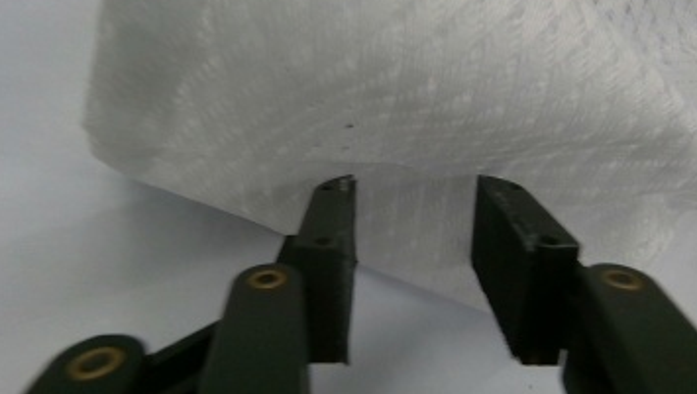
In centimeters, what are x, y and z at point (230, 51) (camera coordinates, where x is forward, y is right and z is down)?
(9.1, -2.4, -3.0)

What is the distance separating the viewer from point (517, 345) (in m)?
0.077

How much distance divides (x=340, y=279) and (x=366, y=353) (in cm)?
5.8

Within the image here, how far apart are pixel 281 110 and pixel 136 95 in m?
0.030

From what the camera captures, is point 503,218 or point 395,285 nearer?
point 503,218

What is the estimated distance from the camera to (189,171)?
3.90 inches

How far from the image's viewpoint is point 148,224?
0.118 m

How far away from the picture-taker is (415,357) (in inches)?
4.94

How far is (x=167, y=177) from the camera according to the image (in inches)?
3.89

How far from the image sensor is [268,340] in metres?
0.057

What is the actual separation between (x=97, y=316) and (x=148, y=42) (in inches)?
2.66

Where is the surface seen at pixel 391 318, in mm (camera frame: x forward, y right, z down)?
(127, 13, 37)

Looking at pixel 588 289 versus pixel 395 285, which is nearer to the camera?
pixel 588 289

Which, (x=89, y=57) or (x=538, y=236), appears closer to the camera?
(x=538, y=236)

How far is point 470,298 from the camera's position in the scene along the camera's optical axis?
0.131 metres

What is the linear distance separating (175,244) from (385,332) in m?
0.065

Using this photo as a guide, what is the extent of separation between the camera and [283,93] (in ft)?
0.308
